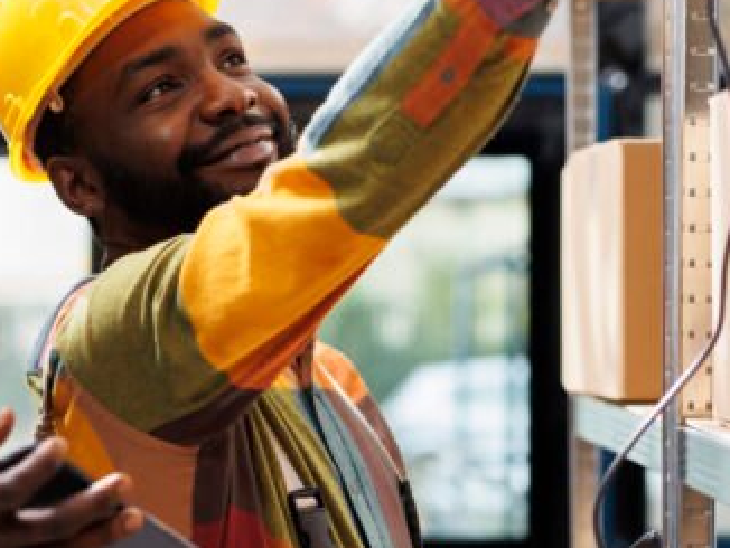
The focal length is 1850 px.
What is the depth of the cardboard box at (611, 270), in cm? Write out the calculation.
Edges: (613, 140), (611, 402)
Actual size ~ 31.1 cm
Size in the image = sqrt((613 - 611)**2 + (402 - 140)**2) = 262 px
Distance = focal length * actual size / size in the image = 1850 * 31.1 / 262 = 219.6 cm
